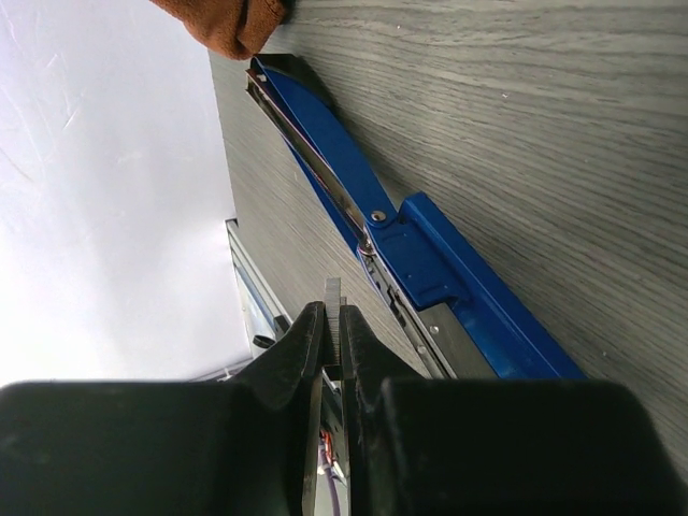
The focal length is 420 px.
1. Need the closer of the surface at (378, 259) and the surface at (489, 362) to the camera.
surface at (489, 362)
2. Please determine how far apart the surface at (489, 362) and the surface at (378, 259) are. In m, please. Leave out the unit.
0.053
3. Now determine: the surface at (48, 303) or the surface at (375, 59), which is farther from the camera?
surface at (48, 303)
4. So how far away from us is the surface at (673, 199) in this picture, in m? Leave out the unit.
0.093
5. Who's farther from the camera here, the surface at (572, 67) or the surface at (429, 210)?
surface at (429, 210)
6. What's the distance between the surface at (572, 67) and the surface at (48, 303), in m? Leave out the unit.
0.645
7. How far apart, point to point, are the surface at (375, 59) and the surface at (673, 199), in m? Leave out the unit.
0.125
